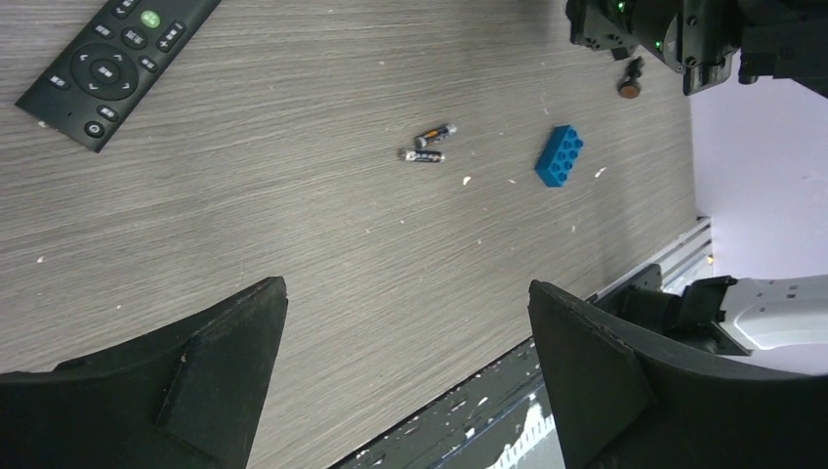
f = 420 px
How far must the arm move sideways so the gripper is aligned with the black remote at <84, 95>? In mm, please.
Looks like 172 mm to the left.
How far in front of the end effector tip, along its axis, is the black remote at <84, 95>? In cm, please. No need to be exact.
Estimated 12 cm.
